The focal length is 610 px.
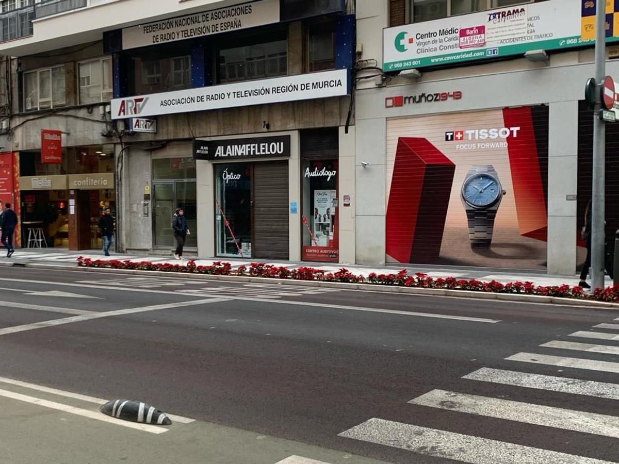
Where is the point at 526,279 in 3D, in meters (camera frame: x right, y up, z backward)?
(5.41, -1.19, -15.31)

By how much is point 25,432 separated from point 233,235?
17.6 metres

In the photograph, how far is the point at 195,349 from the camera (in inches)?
304

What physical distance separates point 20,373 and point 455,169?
44.7 feet

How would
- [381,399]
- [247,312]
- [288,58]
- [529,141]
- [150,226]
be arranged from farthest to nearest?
[150,226]
[288,58]
[529,141]
[247,312]
[381,399]

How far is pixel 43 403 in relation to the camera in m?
5.47

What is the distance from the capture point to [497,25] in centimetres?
1653

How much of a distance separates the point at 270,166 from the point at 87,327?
12696 millimetres

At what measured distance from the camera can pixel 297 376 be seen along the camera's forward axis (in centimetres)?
642

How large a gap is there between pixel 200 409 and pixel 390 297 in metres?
8.12

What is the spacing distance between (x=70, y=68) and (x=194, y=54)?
7.03m

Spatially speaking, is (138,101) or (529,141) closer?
(529,141)

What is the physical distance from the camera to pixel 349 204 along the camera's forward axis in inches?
764

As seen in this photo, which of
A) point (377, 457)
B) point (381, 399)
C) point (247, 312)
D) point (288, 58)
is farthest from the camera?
point (288, 58)

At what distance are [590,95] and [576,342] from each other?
6.20 meters

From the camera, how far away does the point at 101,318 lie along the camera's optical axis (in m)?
9.88

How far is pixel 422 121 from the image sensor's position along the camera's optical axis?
18156mm

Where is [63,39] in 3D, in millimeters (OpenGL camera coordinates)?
(-10037, 7851, -25000)

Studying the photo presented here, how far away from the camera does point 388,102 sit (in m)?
18.6

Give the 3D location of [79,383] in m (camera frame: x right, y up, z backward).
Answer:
(-2.34, -1.54, -6.23)

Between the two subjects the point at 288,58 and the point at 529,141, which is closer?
the point at 529,141

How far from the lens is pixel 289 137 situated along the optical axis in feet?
66.9

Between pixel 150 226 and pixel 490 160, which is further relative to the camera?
pixel 150 226
